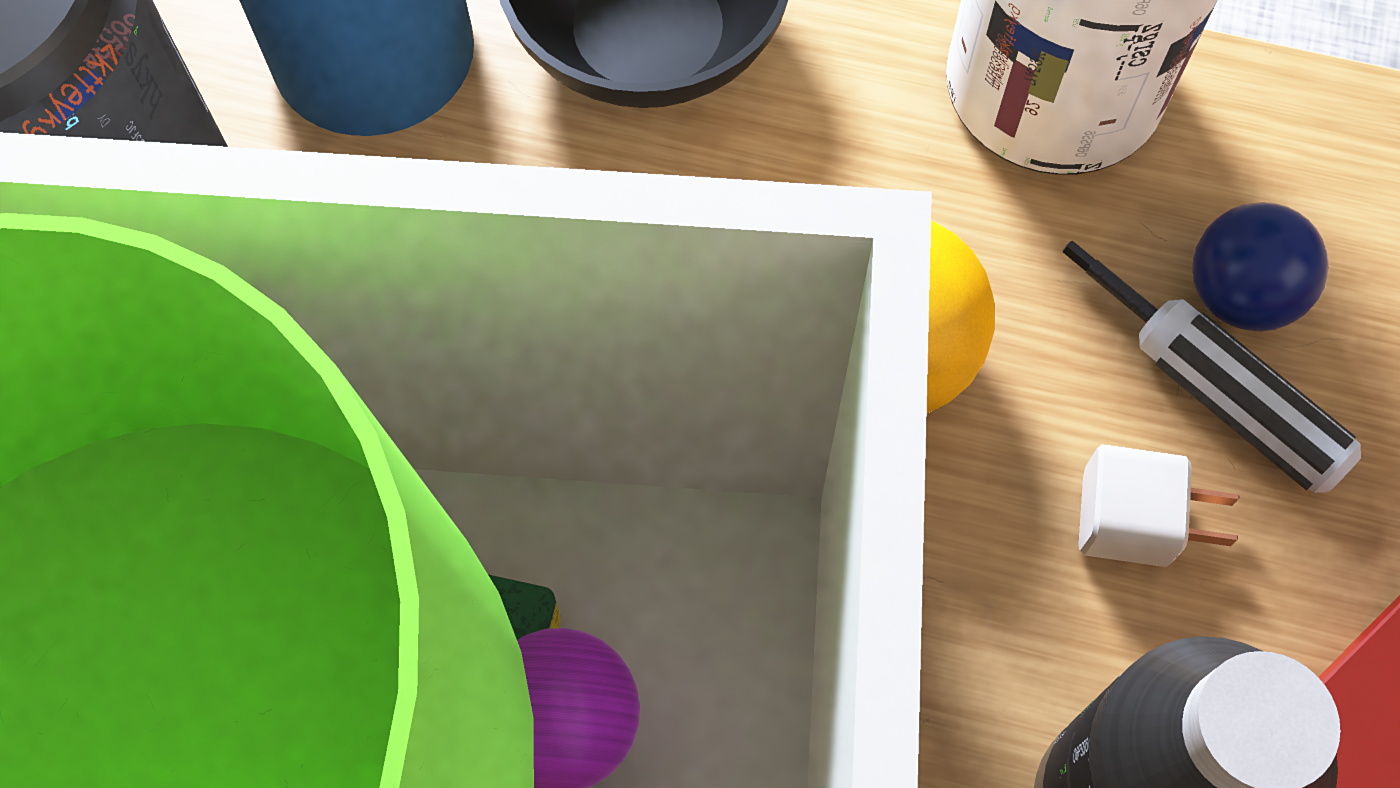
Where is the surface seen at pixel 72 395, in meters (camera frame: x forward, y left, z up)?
(0.356, 0.136, 0.000)

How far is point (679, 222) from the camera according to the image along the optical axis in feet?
1.126

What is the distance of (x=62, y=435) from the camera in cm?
37.0

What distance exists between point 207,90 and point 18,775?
27.8 cm

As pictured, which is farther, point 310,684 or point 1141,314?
point 1141,314

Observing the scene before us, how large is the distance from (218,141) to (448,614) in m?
0.264

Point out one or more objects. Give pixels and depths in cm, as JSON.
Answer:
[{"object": "charger", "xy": [1142, 507], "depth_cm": 47.2}]

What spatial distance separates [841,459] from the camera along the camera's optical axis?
1.325 ft

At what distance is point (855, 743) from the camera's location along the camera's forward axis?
0.302 m

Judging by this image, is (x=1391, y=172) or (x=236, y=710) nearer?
(x=236, y=710)

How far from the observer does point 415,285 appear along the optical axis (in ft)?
1.246

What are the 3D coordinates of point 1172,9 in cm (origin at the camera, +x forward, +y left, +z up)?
(45.7, -13.2, 10.7)

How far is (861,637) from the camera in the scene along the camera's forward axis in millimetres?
309

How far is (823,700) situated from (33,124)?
242 millimetres

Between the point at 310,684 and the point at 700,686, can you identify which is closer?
the point at 310,684

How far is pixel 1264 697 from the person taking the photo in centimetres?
35.2

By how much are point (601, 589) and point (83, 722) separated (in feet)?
0.555

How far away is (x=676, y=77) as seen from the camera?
0.552 metres
